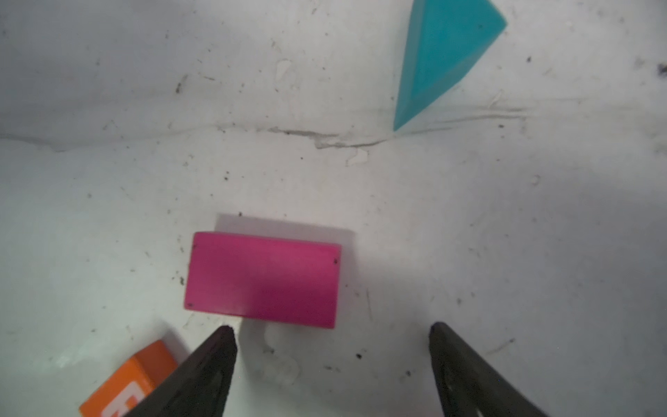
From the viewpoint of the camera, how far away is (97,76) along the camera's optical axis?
0.12 m

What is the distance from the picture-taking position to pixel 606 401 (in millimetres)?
92

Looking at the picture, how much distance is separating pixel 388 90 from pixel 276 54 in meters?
0.06

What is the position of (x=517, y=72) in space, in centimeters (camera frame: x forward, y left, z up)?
(10.6, -8.6, 5.5)

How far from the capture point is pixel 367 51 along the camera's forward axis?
112 mm

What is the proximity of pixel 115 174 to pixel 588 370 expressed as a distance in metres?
0.22

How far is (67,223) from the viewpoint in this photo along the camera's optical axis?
0.375ft

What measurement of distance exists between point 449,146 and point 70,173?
184 mm

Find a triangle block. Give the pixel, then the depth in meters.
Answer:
[444, 54], 0.079 meters

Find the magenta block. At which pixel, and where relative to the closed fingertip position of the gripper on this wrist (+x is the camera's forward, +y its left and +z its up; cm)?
(263, 280), offset (-0.2, 2.5, 2.2)

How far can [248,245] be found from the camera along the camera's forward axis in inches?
3.71

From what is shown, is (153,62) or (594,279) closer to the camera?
(594,279)

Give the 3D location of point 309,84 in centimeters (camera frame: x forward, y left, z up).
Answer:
(11.3, 0.9, 5.3)

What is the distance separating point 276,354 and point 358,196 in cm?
7.4

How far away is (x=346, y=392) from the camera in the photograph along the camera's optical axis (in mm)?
99

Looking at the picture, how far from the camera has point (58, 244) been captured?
0.372 feet

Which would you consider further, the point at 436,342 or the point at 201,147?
the point at 201,147

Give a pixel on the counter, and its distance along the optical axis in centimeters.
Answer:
(469,216), 10.2 centimeters

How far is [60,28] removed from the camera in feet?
0.41

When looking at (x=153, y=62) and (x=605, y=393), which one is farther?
(x=153, y=62)
